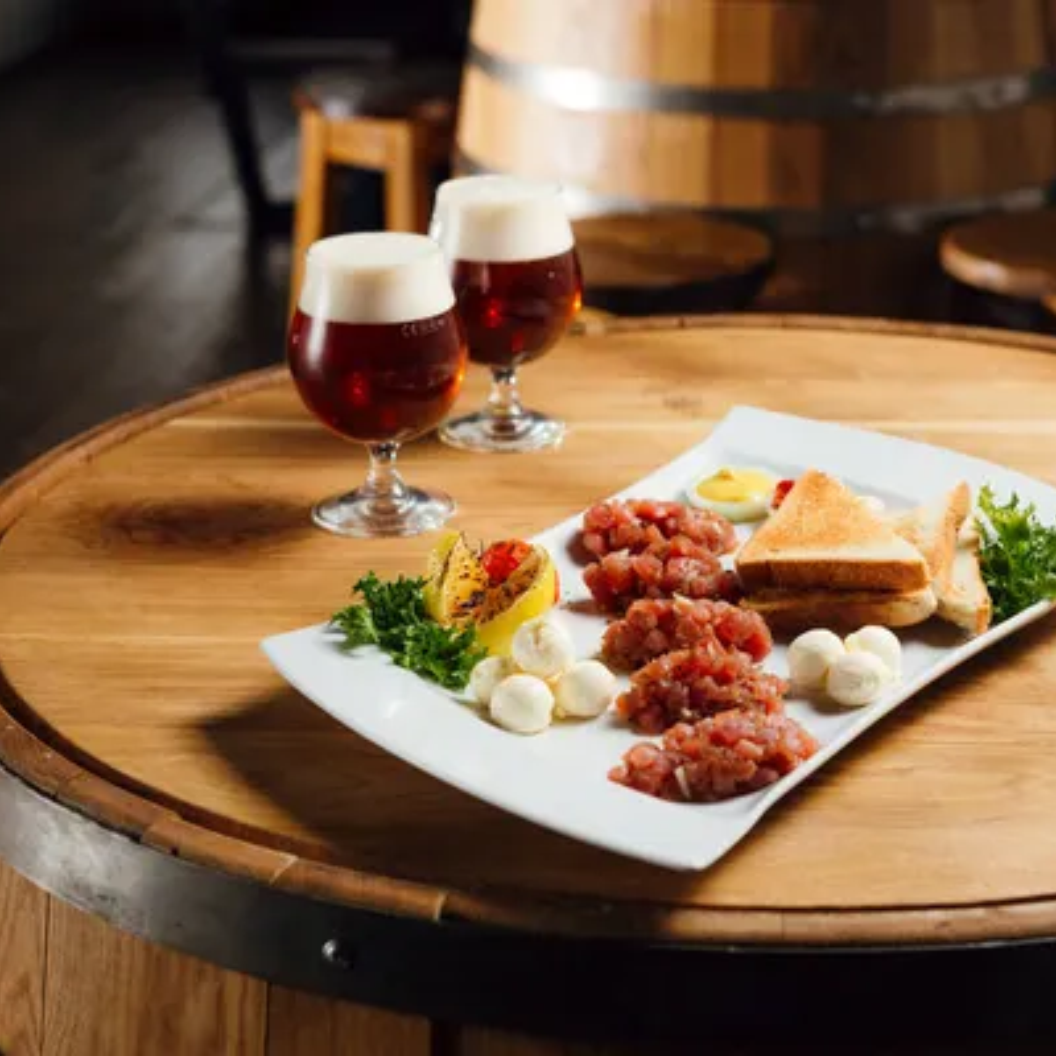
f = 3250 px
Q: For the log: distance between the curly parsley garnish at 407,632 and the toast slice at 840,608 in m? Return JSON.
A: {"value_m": 0.21}
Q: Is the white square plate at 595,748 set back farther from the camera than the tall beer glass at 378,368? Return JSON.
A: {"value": false}
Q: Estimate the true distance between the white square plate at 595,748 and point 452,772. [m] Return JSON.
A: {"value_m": 0.07}
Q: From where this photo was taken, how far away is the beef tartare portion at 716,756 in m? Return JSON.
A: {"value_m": 1.40}
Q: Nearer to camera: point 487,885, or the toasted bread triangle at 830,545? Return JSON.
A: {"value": "point 487,885"}
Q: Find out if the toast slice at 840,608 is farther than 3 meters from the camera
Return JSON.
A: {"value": false}
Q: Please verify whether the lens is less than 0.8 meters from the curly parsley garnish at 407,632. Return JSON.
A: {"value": false}
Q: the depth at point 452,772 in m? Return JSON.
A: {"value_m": 1.41}
